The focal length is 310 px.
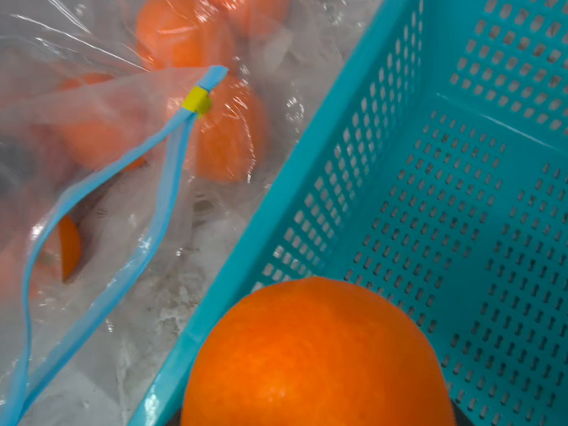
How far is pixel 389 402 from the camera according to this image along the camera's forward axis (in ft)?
0.194

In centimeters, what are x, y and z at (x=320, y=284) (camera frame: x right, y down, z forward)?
(1.0, 1.8, 7.9)

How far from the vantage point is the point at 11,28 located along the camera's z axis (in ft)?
1.263

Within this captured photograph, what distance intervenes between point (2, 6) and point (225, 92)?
1.146ft

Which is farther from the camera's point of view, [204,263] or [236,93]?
[204,263]

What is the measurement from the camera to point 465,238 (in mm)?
228

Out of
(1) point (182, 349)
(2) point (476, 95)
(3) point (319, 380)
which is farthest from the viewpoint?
(2) point (476, 95)

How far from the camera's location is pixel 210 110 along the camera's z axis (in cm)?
22.6

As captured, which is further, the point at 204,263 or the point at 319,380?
the point at 204,263

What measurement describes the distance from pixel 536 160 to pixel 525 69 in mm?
69

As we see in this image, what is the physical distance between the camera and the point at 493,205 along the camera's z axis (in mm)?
230

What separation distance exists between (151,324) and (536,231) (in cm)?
31.7

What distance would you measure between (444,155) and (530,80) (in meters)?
0.075

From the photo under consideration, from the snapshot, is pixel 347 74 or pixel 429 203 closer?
pixel 347 74

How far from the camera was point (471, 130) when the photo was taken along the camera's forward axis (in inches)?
9.84

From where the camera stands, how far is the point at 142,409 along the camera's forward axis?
0.465 ft

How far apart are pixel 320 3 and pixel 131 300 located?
1.031 feet

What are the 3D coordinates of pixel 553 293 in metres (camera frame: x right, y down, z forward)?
(0.203, 0.056, 0.206)

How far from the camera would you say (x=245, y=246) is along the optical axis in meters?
0.154

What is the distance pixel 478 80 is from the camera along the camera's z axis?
0.235 meters

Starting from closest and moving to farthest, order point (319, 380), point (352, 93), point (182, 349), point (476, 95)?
point (319, 380)
point (182, 349)
point (352, 93)
point (476, 95)

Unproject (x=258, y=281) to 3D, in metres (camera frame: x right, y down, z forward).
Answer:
(-0.012, 0.034, 0.162)

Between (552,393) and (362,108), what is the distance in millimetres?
227
